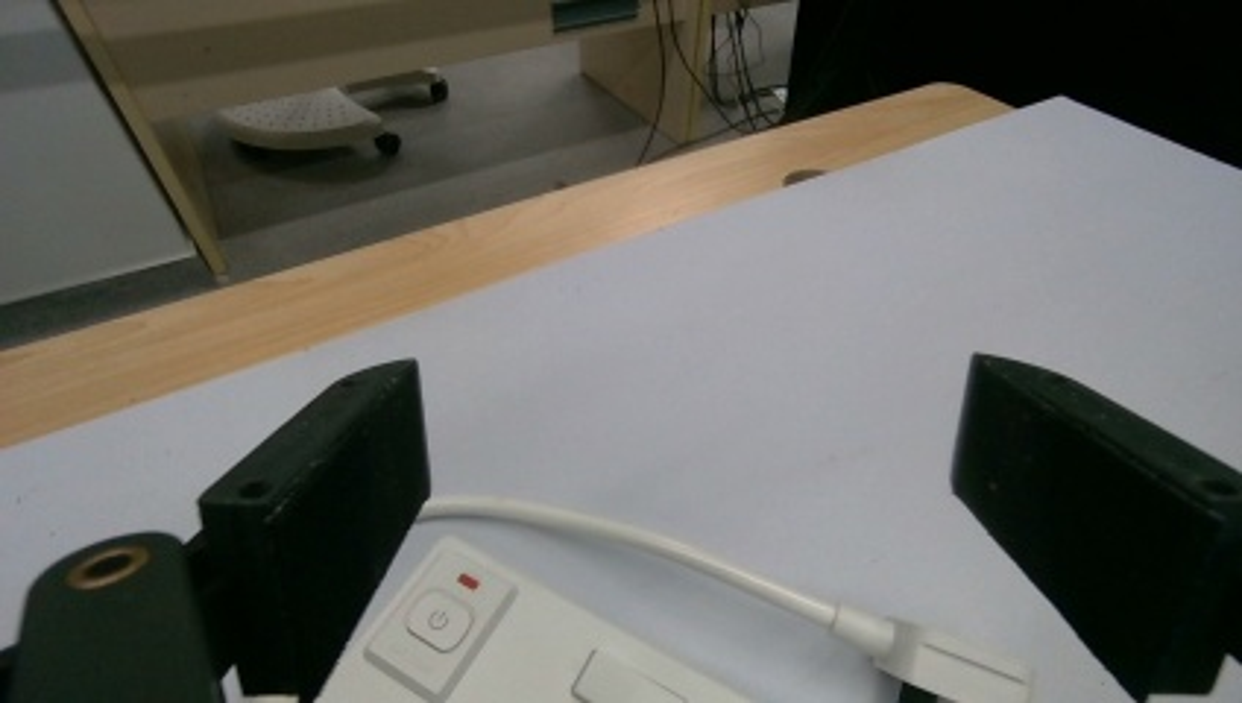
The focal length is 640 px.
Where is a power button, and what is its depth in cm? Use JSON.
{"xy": [437, 619], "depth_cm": 18.6}
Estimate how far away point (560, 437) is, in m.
0.267
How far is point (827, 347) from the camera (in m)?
0.309
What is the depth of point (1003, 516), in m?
0.090
